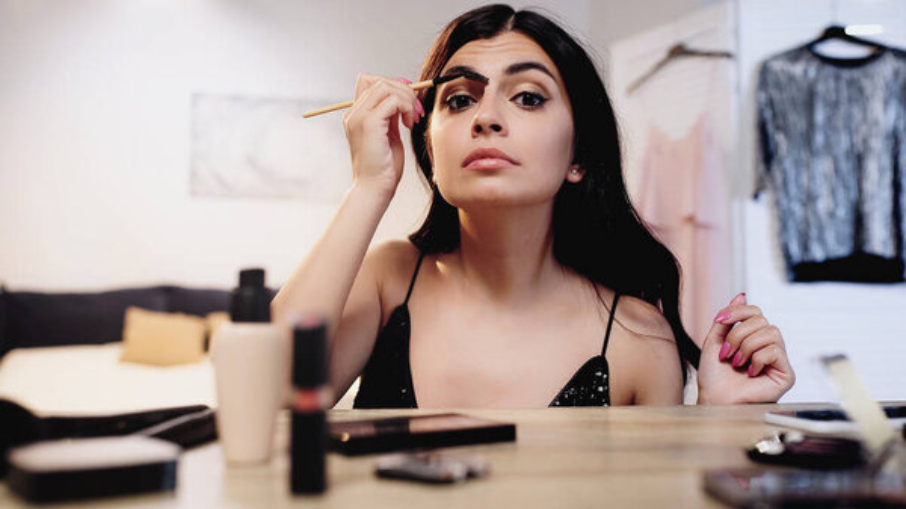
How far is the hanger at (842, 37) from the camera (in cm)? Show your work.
Opposite edges: (807, 43), (887, 48)
Actual size ≈ 29.8 cm
Size in pixels = √((887 − 807)² + (48 − 43)²) = 80 px
Focal length ≈ 770 px
Depth = focal length × actual size ÷ size in pixels = 770 × 29.8 ÷ 80 = 286.8 cm
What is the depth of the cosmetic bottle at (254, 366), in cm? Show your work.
Opposite edges: (249, 268), (249, 465)
Actual size ≈ 14.8 cm
Size in pixels = 465 − 268 = 197 px
Depth = focal length × actual size ÷ size in pixels = 770 × 14.8 ÷ 197 = 57.8 cm
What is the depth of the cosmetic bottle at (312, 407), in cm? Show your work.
Opposite edges: (310, 318), (308, 495)
Actual size ≈ 10.4 cm
Size in pixels = √((310 − 308)² + (495 − 318)²) = 177 px
Depth = focal length × actual size ÷ size in pixels = 770 × 10.4 ÷ 177 = 45.2 cm
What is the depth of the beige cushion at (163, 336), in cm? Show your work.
Opposite edges: (122, 336), (206, 336)
Actual size ≈ 37.1 cm
Size in pixels = 206 − 122 = 84 px
Depth = focal length × actual size ÷ size in pixels = 770 × 37.1 ÷ 84 = 340.1 cm
